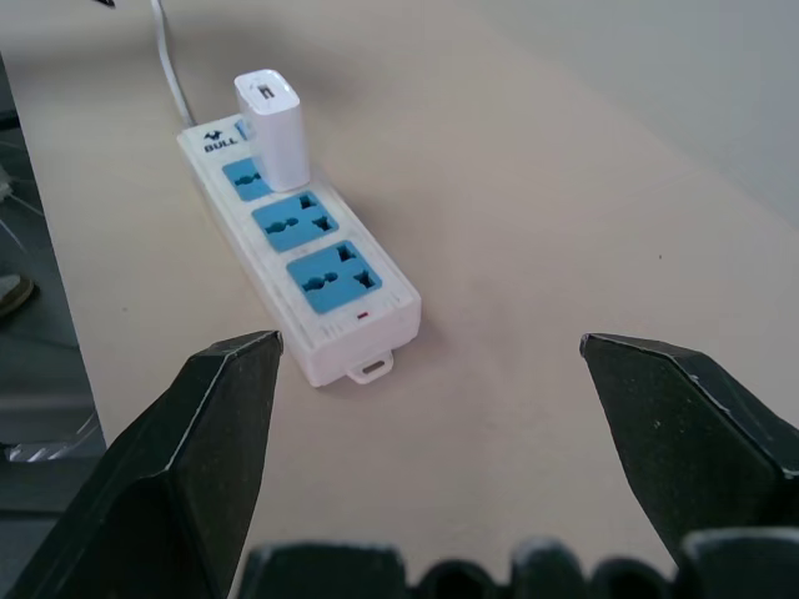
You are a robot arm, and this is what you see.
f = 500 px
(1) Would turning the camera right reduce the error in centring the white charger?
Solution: no
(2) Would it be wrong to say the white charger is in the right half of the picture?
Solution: yes
